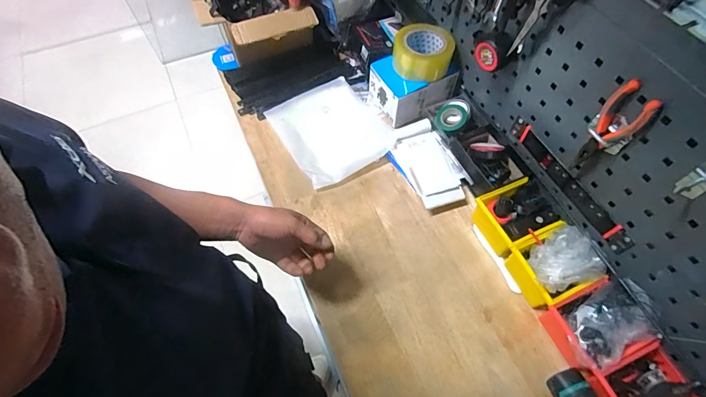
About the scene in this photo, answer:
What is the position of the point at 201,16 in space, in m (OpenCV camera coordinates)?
(-0.325, -0.389, 0.774)

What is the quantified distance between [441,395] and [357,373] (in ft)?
0.435

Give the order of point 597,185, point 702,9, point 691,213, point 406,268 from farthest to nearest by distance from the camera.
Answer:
point 406,268, point 597,185, point 691,213, point 702,9

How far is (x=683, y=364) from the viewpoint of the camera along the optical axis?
529 mm

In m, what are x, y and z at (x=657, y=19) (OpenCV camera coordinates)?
(0.324, -0.191, 0.386)

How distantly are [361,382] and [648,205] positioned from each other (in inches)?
19.18

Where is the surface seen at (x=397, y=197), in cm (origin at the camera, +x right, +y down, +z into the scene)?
(9.1, -0.2, 72.9)

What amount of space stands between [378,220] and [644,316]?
1.416 feet

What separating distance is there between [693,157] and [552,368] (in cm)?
35.8

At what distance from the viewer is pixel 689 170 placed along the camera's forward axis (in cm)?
43.2

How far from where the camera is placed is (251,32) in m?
0.773

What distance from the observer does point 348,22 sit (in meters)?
0.862

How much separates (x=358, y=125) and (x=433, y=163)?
189 millimetres

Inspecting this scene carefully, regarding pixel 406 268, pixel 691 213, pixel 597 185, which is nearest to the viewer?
pixel 691 213

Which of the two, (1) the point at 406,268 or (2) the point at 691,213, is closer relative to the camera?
(2) the point at 691,213

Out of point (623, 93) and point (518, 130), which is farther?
point (518, 130)

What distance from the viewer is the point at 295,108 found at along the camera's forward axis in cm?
83.0

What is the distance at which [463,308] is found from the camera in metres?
0.626

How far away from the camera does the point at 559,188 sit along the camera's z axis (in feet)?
2.078

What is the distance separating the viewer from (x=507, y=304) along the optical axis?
0.626m

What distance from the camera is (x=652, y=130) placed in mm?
458

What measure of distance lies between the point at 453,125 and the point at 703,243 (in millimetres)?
423
